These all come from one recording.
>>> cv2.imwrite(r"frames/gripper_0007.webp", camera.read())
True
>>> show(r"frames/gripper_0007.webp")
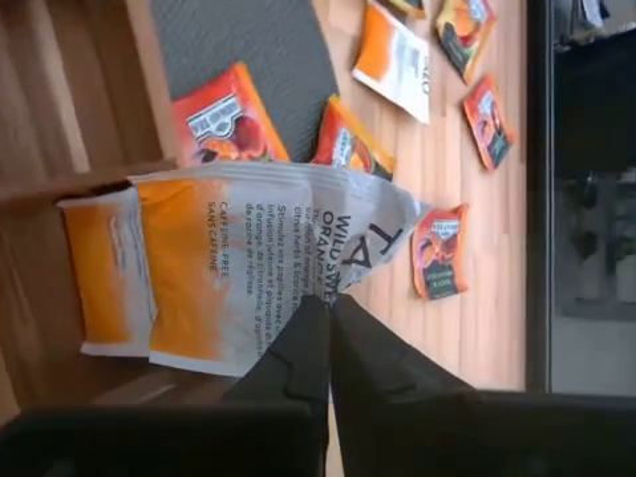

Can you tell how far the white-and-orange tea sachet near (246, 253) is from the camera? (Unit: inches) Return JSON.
{"value_in": 4.7}
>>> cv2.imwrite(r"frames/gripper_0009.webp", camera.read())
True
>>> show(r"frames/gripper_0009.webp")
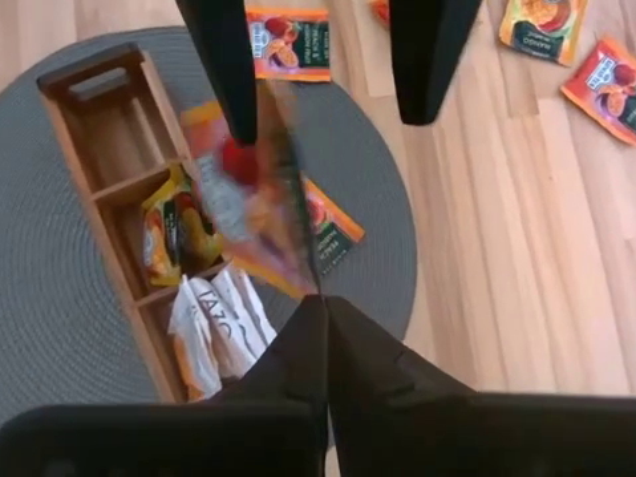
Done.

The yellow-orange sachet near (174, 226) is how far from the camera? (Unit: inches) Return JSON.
{"value_in": 11.3}
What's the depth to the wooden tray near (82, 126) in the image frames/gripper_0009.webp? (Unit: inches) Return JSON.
{"value_in": 12.2}
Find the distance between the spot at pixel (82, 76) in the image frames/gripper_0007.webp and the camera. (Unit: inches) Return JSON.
{"value_in": 6.5}
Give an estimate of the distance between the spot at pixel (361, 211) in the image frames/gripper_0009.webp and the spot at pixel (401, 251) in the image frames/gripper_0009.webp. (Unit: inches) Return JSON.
{"value_in": 1.7}
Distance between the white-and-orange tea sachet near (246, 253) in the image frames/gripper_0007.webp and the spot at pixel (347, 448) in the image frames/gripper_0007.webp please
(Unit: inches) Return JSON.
{"value_in": 2.3}
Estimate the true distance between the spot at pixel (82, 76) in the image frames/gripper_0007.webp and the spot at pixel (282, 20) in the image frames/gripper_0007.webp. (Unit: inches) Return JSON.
{"value_in": 5.0}
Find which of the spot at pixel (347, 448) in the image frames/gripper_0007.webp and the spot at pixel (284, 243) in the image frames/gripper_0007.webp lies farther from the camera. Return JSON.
{"value": "spot at pixel (284, 243) in the image frames/gripper_0007.webp"}
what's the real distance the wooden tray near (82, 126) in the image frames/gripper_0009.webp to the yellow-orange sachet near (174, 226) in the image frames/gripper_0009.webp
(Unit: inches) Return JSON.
{"value_in": 4.4}
